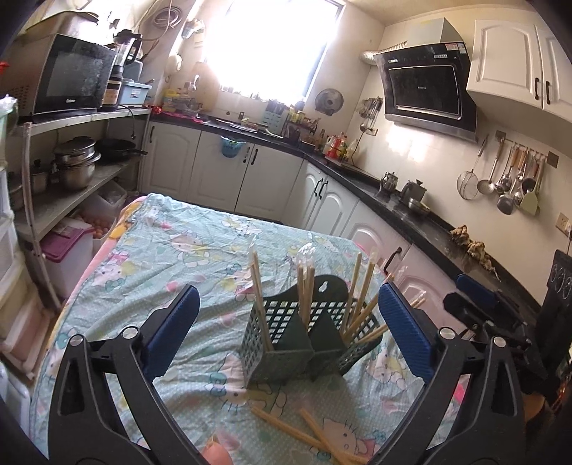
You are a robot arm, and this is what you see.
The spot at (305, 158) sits 166.4 centimetres from the camera.
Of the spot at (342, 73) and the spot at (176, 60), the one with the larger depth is the spot at (342, 73).
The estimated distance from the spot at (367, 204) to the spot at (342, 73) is 180.5 centimetres.
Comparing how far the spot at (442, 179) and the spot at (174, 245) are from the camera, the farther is the spot at (442, 179).
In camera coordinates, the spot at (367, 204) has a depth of 93.8 centimetres.
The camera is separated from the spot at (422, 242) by 62.4 centimetres.
